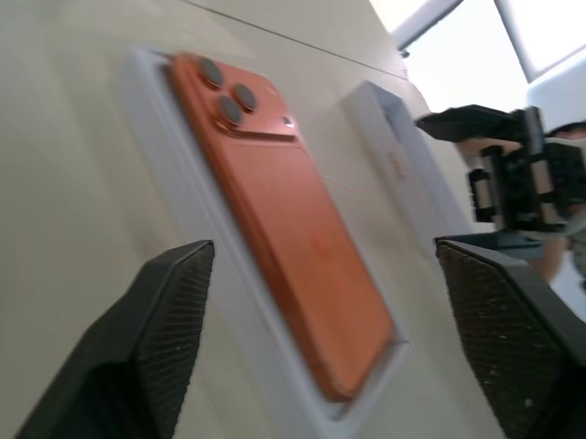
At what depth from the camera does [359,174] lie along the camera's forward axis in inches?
12.24

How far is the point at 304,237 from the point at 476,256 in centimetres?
8.9

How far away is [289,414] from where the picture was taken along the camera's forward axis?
0.134 m

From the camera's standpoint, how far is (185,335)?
7.7cm

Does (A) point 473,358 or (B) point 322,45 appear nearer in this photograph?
(A) point 473,358

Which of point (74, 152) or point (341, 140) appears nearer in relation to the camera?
point (74, 152)

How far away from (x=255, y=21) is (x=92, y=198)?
0.232m

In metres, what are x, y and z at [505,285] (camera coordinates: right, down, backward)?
(0.042, 0.013, -0.070)

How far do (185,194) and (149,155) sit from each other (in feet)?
0.081

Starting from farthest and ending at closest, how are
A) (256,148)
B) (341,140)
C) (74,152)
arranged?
1. (341,140)
2. (256,148)
3. (74,152)

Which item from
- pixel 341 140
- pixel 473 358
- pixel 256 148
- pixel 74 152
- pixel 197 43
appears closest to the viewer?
pixel 473 358

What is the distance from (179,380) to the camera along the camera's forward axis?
2.83 inches

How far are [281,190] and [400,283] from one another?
0.151 m

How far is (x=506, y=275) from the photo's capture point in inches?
2.81

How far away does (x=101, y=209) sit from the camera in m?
0.127

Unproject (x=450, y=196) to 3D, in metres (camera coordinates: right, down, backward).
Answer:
(0.172, -0.029, -0.399)

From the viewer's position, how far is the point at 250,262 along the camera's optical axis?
141 millimetres

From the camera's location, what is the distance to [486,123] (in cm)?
21.9

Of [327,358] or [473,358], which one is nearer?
[473,358]

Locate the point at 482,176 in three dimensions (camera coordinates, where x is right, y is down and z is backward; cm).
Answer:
(12.5, -3.0, -24.0)

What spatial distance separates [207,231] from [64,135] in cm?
6.2

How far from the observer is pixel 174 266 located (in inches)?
3.00
